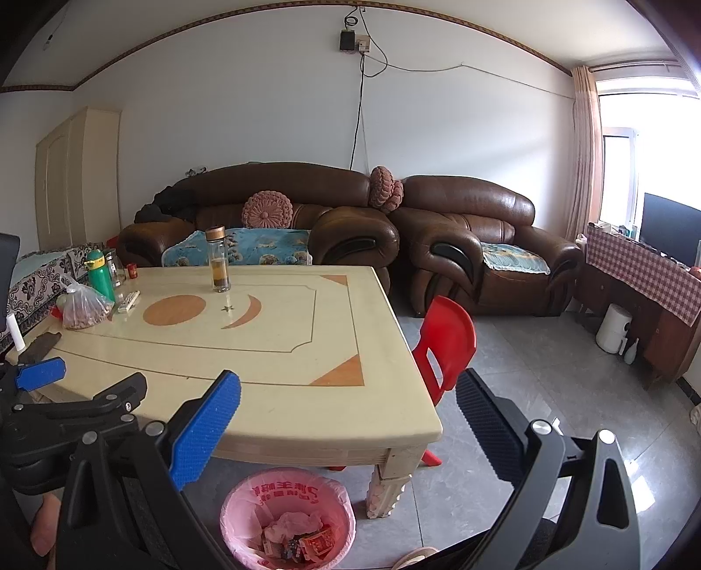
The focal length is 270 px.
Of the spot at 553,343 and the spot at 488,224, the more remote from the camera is the spot at 488,224.
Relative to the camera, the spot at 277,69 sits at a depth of 1.67 m.
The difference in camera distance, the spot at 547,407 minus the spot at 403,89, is -0.86 m.
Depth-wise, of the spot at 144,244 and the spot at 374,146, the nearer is the spot at 144,244.
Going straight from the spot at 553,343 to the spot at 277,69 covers 3.04 m.
